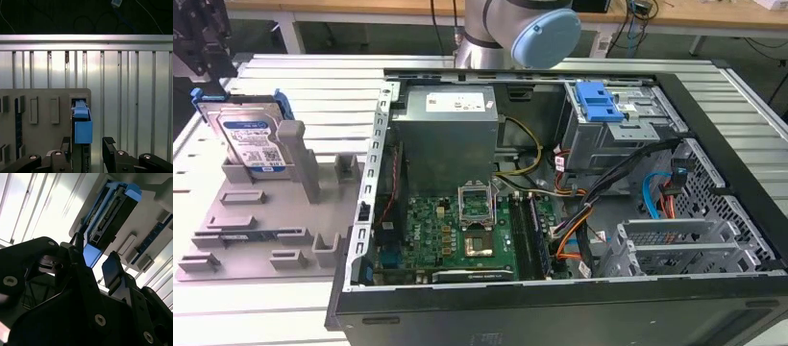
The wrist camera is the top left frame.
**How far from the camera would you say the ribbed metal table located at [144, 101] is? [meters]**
roughly 0.340 m

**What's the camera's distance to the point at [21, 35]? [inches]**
roughly 12.3 in

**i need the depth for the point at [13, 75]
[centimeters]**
roughly 31.6 cm

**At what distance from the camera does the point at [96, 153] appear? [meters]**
roughly 0.333 m

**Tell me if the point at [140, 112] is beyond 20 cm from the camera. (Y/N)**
Y

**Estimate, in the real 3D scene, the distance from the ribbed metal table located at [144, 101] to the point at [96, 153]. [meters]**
roughly 0.165 m

